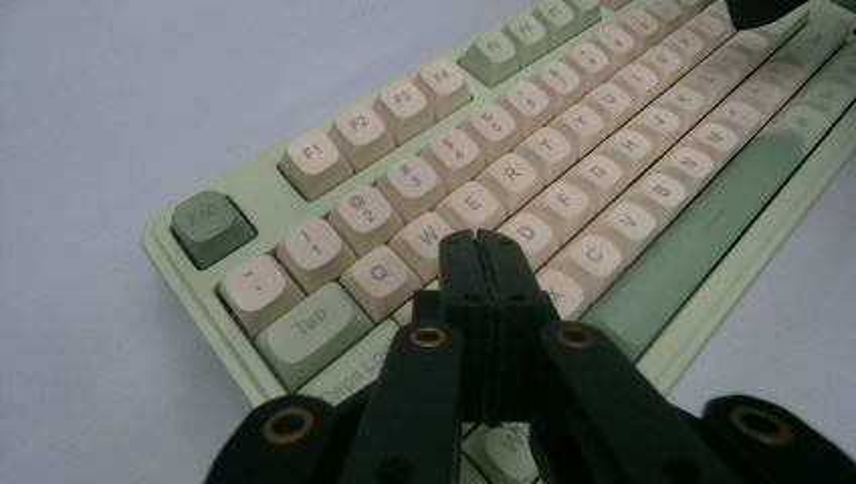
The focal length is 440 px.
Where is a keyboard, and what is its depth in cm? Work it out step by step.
Pixel: (624, 134)
Edge pixels: (159, 212), (823, 187)
Span in the image = √((823 - 159)² + (212 - 187)²) = 664 px
Physical span ≈ 23.1 cm
Depth = focal length × physical span / span in the image = 440 × 23.1 / 664 = 15.3 cm
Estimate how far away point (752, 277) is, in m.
0.140
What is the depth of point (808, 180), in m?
0.159
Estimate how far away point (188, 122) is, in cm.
20.1
